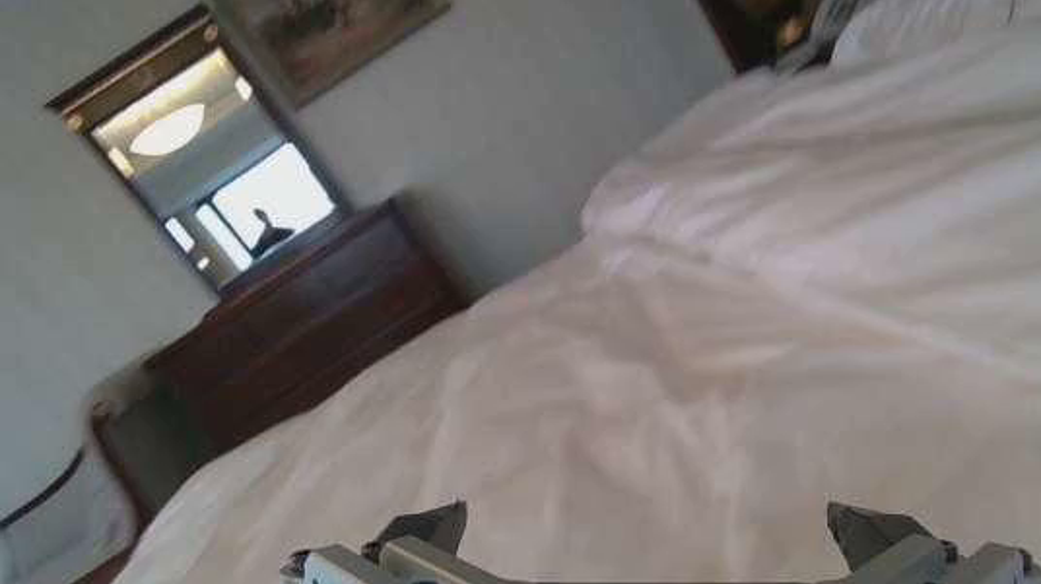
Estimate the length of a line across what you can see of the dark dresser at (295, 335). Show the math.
Real size ≈ 109.9 cm
Opposite edges: (186, 408), (422, 251)
Size in the image = sqrt((422 - 186)^2 + (408 - 251)^2) = 283 px
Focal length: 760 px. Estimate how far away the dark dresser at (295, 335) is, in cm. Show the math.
Depth = focal length * real size / size in the image = 760 * 109.9 / 283 = 295.1 cm
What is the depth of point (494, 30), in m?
3.22
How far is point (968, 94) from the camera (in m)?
0.64
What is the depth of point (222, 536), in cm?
102.6
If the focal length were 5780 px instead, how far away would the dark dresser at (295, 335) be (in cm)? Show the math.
Depth = focal length * real size / size in the image = 5780 * 109.9 / 283 = 2244.6 cm
